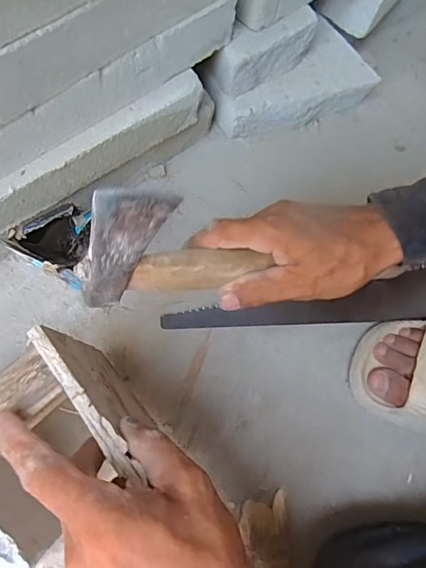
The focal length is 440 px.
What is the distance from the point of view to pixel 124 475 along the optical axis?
281mm

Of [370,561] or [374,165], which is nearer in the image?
[370,561]

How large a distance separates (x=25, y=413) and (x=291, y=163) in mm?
504

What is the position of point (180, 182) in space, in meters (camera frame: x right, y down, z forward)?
(-0.049, -0.150, 0.614)

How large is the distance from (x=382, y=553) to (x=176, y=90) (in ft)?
1.600

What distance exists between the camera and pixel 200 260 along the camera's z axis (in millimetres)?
334

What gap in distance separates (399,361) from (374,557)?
0.645ft

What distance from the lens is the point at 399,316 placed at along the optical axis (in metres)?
0.578

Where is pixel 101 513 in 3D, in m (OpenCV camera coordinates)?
(-0.056, 0.108, 0.232)

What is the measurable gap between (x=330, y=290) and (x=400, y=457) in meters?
0.299

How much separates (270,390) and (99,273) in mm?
323

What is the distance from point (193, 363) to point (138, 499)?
0.311m

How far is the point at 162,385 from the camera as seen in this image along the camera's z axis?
549 mm

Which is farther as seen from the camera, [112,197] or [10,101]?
[10,101]

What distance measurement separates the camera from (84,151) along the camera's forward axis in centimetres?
45.8

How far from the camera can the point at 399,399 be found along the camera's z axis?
535mm

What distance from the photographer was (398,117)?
2.187 feet

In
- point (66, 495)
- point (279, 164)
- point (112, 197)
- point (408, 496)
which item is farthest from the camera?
point (279, 164)

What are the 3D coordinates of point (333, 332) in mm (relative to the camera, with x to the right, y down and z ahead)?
(142, 51, 574)

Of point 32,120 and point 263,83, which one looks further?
point 263,83

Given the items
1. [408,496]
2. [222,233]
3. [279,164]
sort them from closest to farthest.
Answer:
1. [222,233]
2. [408,496]
3. [279,164]

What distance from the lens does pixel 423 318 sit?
574mm

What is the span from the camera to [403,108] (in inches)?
26.40
